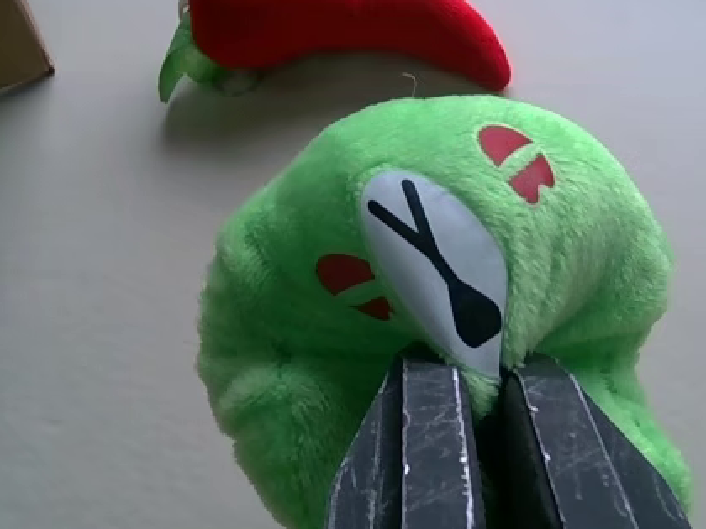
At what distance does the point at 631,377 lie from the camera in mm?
105

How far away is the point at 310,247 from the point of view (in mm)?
100

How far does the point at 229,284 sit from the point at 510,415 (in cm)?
5.2

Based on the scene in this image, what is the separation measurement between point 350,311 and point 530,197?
0.101 feet

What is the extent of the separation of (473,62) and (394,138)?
14.8 cm

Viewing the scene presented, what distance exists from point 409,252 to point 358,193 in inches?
0.48

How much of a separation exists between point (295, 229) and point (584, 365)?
0.050 metres

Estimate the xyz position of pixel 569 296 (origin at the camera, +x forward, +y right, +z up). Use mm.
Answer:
(93, 31, -5)

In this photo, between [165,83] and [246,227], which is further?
[165,83]

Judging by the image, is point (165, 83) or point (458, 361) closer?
point (458, 361)

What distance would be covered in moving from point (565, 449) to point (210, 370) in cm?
6.5

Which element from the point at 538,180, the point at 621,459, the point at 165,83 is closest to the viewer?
the point at 621,459

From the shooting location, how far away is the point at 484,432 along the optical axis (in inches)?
3.20

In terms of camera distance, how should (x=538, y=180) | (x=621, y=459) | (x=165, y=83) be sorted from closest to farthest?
1. (x=621, y=459)
2. (x=538, y=180)
3. (x=165, y=83)

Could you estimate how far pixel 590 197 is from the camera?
96 mm

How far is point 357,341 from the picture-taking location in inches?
3.97

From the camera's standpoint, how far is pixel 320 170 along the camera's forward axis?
0.102 meters

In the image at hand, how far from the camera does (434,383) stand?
0.080 metres

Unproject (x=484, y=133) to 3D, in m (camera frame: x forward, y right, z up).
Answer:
(0.098, 0.020, 0.019)

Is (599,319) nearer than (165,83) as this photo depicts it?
Yes

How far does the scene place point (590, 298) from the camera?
0.099m

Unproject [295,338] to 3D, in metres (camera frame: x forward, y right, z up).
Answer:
(0.105, -0.009, -0.012)

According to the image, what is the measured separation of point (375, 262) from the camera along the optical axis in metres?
0.092
